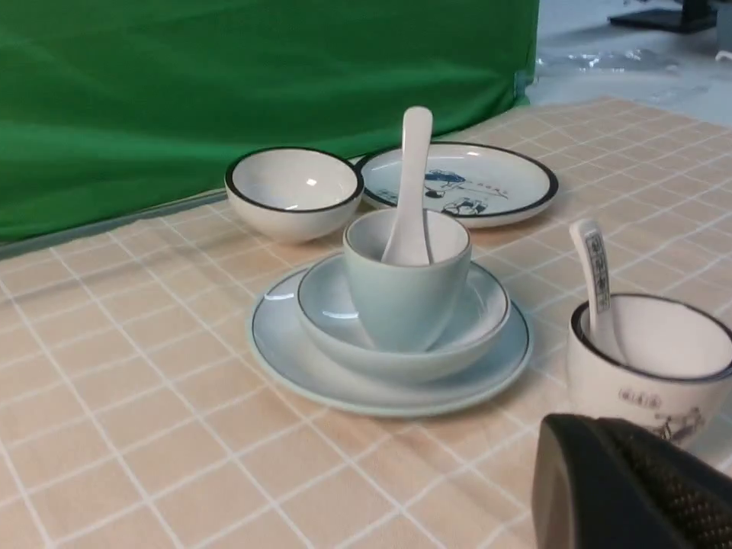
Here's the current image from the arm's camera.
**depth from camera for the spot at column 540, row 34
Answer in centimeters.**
About 132.9 centimeters.

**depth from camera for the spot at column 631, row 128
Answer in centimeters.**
About 85.0 centimeters.

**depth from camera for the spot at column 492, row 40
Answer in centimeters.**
About 82.3 centimeters.

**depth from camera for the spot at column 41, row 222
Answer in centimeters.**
About 57.5 centimeters.

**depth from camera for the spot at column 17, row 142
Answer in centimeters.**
About 54.7 centimeters.

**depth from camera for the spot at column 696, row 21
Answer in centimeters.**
About 138.7 centimeters.

